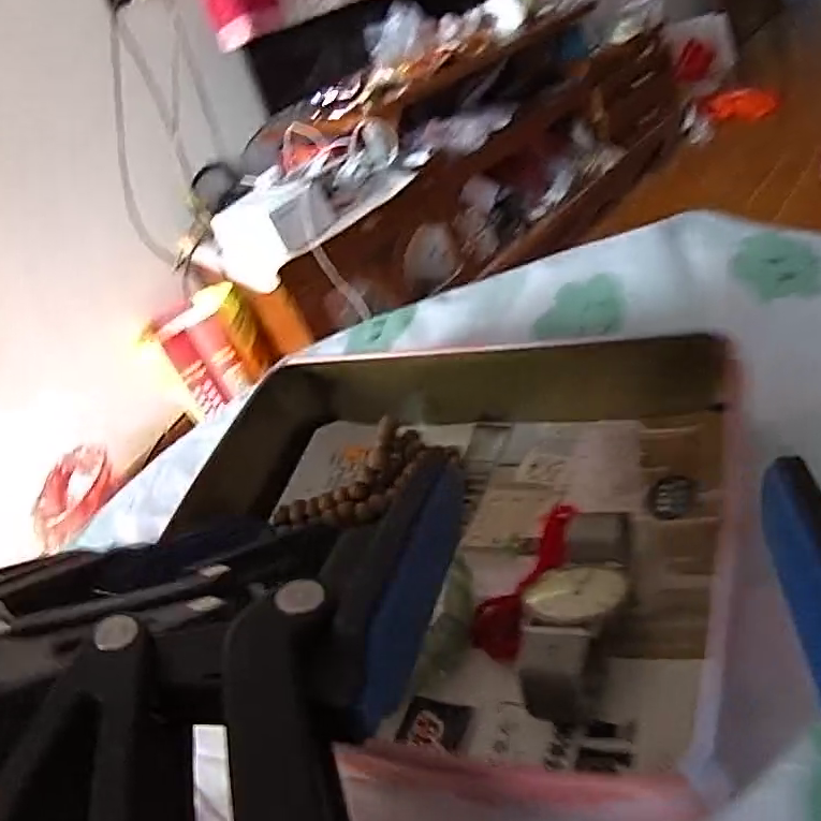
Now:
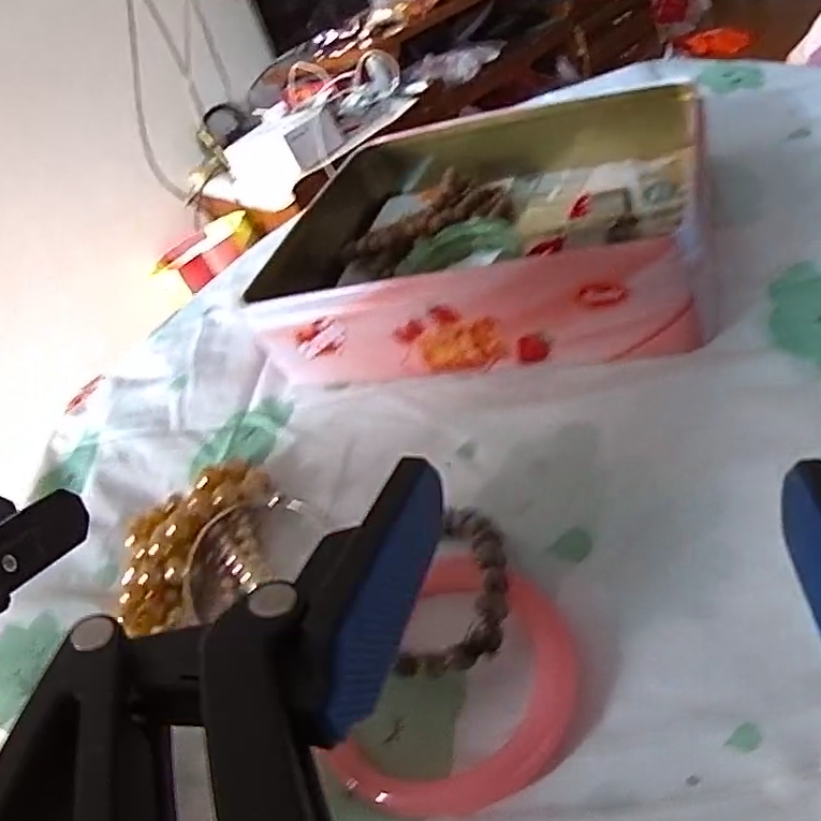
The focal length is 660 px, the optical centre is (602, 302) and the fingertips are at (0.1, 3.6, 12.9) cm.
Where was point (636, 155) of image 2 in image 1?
[644, 412]
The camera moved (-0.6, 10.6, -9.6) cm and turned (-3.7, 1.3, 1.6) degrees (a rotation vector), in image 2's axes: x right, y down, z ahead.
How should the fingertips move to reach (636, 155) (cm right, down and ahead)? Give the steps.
In image 1: (644, 412)
Lens distortion: small
Without the rotation = (644, 412) rotated by (3.7, -1.3, -1.6) degrees = (631, 368)
Parallax in y = 368 - 155 = 213 px
Pixels from centre = 368 - 302 = 66 px
Depth = (focal length × move down - pixels from centre × move ahead) / parallax = (660 × 10.6 - 66 × (-9.6)) / 213 = (6996 - (-633.6)) / 213 = 7629.6 / 213 = 35.8 cm
Right of the camera = (x - centre x) × depth / focal length = (636 - 602) × 35.8 / 660 = 1.8 cm
Down from the camera = (y - centre y) × depth / focal length = (155 - 302) × 35.8 / 660 = -8.0 cm
Offset = (right, down, depth) - fingertips = (1.8, -8.0, 35.8) - (0.1, 3.6, 12.9) = (1.7, -11.6, 22.9) cm
Is that point where the fingertips would close? no
